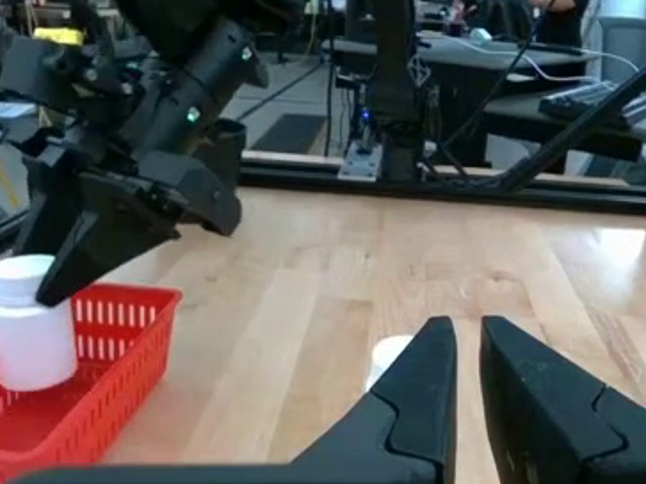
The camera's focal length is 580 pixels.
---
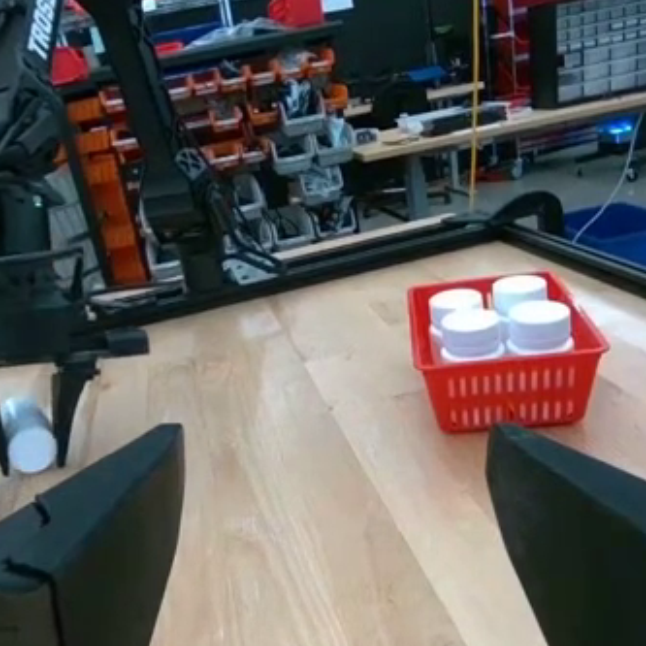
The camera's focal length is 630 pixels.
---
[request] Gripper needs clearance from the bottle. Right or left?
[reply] Right
